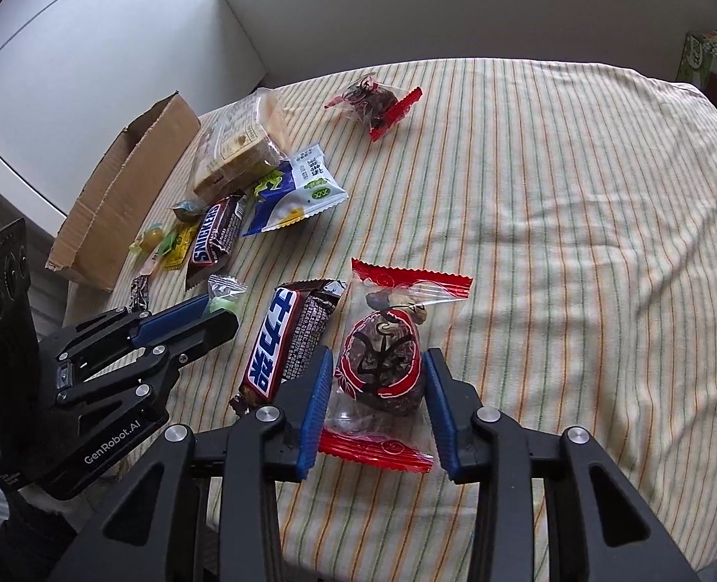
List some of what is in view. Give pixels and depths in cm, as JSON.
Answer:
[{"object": "counter", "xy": [573, 260], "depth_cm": 12.8}, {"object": "date snack", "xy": [380, 361], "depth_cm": 10.5}]

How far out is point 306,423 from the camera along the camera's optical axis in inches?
3.06

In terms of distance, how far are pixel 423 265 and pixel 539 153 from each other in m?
0.112

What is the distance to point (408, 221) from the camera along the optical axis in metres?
0.170

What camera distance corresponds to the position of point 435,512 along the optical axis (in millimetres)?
104

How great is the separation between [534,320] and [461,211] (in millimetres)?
73

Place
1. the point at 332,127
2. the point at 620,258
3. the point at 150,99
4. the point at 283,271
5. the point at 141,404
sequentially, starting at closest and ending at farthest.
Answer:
the point at 141,404 < the point at 620,258 < the point at 283,271 < the point at 332,127 < the point at 150,99

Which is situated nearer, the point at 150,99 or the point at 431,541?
the point at 431,541

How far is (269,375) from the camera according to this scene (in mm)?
138

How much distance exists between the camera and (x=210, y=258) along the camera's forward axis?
0.182 metres

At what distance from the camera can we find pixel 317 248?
0.597 feet

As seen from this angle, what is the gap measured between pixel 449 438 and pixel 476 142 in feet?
0.597

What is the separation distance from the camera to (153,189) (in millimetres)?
287

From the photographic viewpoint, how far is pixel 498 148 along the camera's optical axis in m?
0.171

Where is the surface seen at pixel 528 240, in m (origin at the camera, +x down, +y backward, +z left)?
(-0.026, -0.141, -0.088)

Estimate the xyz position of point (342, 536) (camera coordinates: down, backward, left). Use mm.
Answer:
(114, -110, 9)

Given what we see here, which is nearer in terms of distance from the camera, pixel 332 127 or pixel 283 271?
pixel 283 271

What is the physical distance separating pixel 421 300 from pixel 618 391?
100 millimetres
